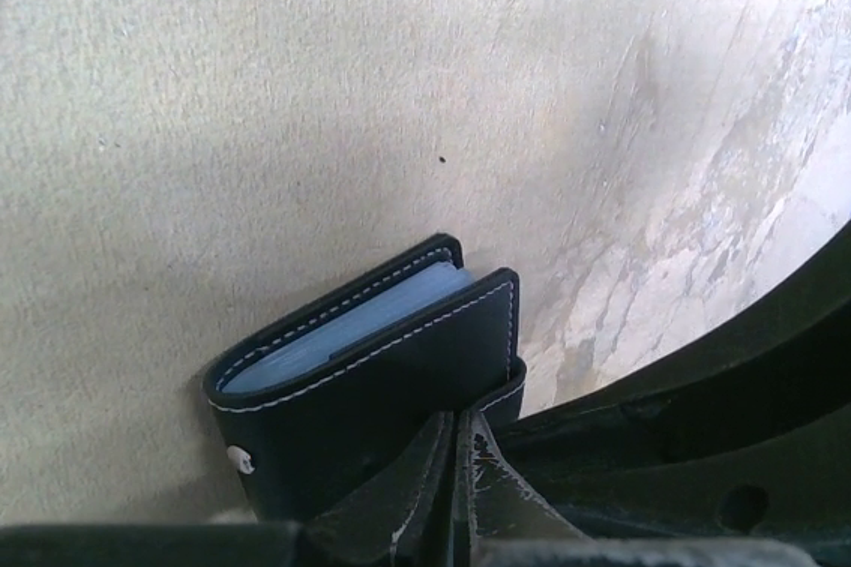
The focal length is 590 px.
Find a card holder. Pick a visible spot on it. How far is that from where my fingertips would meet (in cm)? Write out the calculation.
Where the fingertips would meet: pixel (455, 423), depth: about 14.8 cm
Card holder: pixel (315, 417), depth: about 12.0 cm
Ahead = object depth - fingertip depth = 12.0 - 14.8 = -2.8 cm
Right of the fingertips: about -2.7 cm
Down from the fingertips: about -0.6 cm
Distance = sqrt(ahead^2 + right^2 + down^2) = sqrt((-2.8)^2 + (-2.7)^2 + (-0.6)^2) = 3.9 cm
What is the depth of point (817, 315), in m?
0.105
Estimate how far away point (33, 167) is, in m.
0.085
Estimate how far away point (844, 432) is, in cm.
8.5
